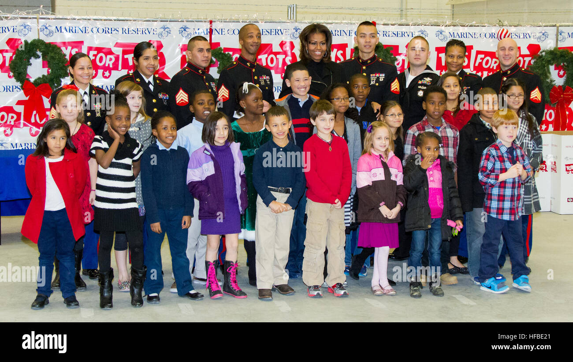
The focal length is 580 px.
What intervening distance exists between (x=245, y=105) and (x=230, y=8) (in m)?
5.70

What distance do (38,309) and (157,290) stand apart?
81 cm

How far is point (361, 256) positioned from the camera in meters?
4.91

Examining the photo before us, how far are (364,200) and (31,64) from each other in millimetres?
4887

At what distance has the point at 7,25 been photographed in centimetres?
711

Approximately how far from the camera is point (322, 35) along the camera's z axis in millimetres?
5051

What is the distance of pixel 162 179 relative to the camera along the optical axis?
13.7 ft

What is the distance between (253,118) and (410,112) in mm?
1550

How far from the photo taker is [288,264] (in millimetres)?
4922

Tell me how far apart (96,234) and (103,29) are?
3.44m

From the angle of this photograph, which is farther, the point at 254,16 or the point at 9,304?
the point at 254,16

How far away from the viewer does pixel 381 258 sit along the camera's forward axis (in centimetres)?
449

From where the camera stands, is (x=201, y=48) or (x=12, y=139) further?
(x=12, y=139)

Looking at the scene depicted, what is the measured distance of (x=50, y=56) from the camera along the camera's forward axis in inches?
275

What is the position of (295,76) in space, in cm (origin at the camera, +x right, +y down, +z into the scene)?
(8, -85, 470)

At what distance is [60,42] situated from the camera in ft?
23.6

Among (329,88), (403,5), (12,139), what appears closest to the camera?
(329,88)

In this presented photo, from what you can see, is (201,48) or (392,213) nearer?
(392,213)

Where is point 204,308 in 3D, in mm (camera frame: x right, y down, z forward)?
(-576, 895, 4059)

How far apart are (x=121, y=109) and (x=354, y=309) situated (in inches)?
85.2

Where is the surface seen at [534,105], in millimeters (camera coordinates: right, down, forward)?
(2380, -728, 5562)

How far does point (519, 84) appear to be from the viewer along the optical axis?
4.96 m

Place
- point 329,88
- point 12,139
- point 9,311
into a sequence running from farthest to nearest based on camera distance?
point 12,139 → point 329,88 → point 9,311
